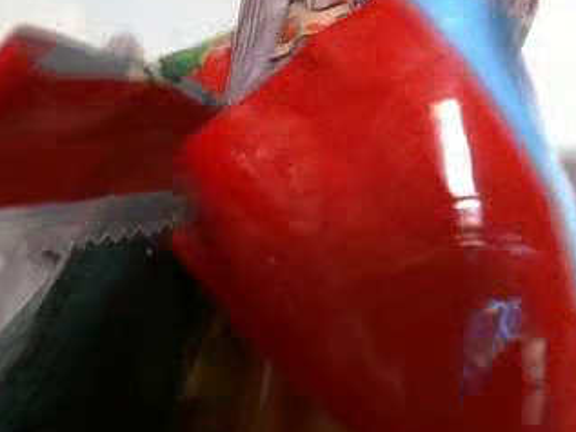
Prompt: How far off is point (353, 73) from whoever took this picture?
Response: 6.1 cm

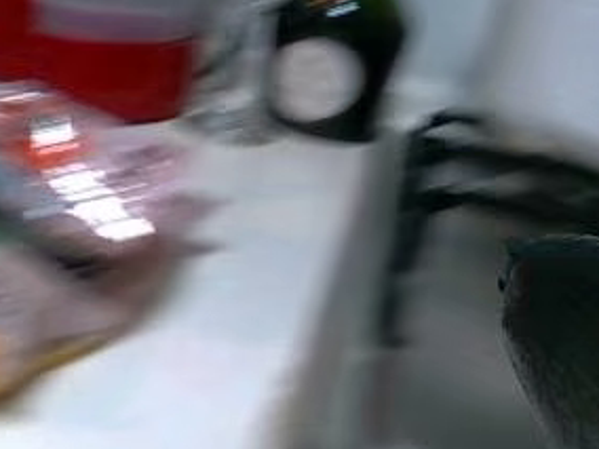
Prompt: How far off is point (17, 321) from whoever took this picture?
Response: 23.2 cm

